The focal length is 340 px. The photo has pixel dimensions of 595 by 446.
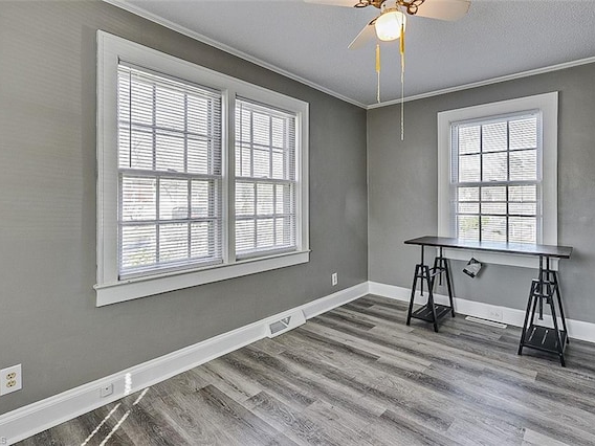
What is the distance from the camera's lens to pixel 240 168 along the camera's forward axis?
298 centimetres

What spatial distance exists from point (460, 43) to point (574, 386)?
262 centimetres

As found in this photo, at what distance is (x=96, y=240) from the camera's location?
2088 millimetres

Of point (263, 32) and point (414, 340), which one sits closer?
point (263, 32)

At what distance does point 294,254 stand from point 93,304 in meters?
1.85

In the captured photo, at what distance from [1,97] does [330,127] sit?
2.91 metres

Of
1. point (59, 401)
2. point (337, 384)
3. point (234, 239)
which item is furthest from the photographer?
point (234, 239)

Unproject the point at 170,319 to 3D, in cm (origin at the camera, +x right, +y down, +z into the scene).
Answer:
(-93, 70, 248)

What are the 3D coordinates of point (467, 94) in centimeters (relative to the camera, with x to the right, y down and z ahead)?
(183, -138, 367)

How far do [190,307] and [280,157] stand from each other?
1648 millimetres

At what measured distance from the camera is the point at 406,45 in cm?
273

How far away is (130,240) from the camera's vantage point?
2.29 m

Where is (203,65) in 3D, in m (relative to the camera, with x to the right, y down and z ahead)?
(-0.73, -1.22, 2.64)

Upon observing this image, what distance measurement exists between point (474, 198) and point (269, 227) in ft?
7.35

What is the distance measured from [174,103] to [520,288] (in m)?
3.61

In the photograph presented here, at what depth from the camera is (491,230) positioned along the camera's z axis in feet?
11.8

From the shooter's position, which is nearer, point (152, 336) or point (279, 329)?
point (152, 336)

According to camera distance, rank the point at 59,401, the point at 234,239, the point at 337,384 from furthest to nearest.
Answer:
1. the point at 234,239
2. the point at 337,384
3. the point at 59,401

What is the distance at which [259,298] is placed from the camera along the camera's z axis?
3.15m

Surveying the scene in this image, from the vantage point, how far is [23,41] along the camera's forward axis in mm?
1820

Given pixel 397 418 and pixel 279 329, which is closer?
pixel 397 418

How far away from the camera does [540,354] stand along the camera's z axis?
281 cm

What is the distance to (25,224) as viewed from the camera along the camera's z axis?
1.83m
